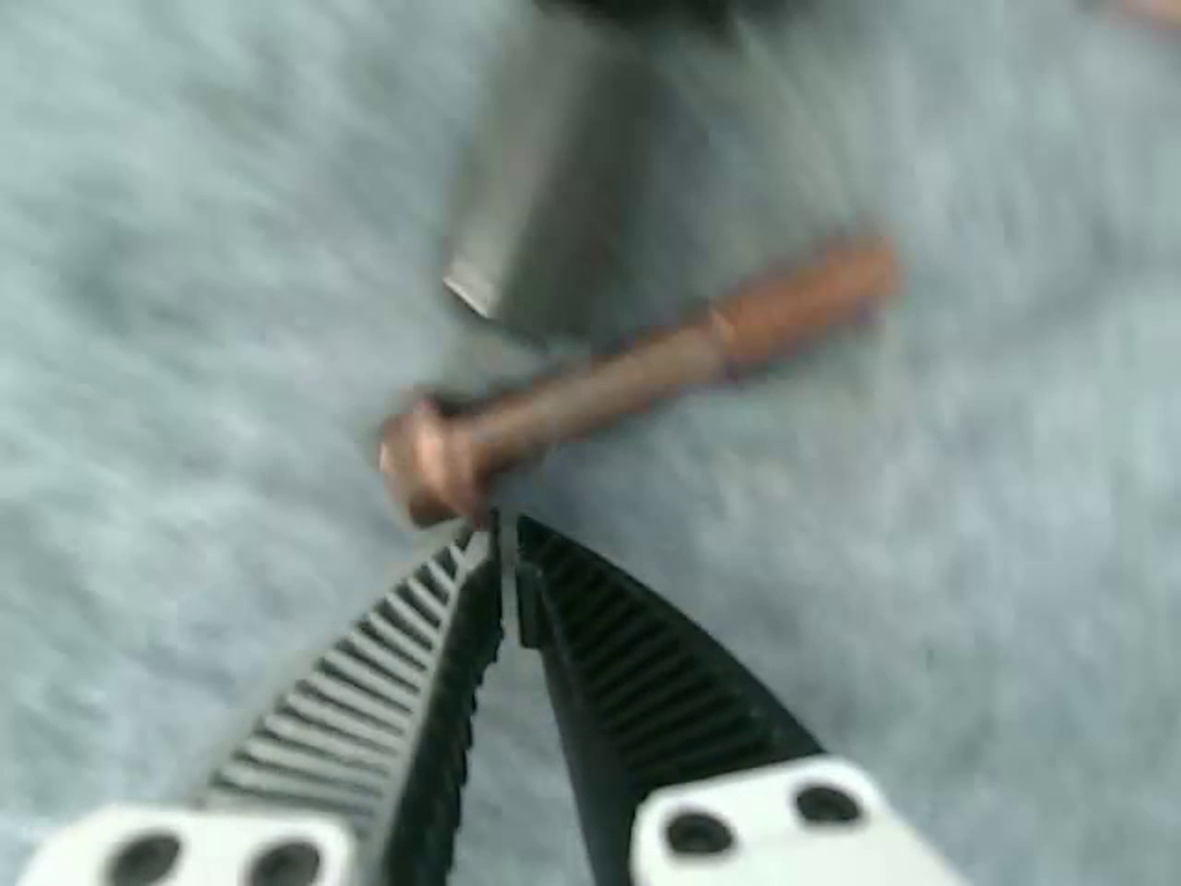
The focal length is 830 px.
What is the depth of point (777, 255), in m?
0.11
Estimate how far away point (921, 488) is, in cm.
12.4
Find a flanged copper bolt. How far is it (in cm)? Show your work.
Position in the image: (440, 460)
Endpoints: (389, 480), (879, 300)
Apparent span = sqrt((879 - 389)^2 + (480 - 300)^2) = 522 px
Physical span: about 7.1 cm
Distance = focal length * physical span / apparent span = 830 * 7.1 / 522 = 11.3 cm
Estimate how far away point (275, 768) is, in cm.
8.4
